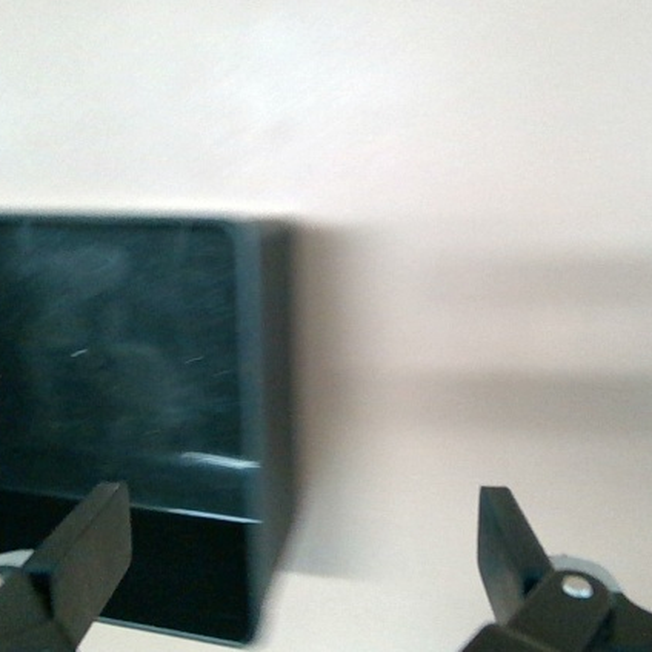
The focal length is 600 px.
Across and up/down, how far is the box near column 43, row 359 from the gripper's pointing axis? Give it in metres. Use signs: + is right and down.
(-0.208, 0.024)
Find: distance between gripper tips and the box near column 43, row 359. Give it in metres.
0.338
